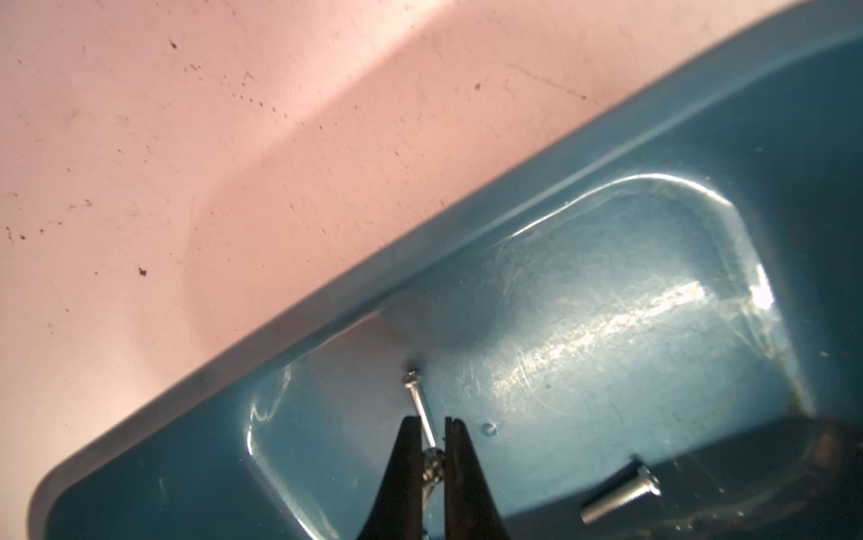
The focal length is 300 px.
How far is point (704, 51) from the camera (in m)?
0.087
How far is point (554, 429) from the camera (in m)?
0.124
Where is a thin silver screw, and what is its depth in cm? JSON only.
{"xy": [642, 484], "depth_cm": 12.3}
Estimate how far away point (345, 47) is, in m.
0.102
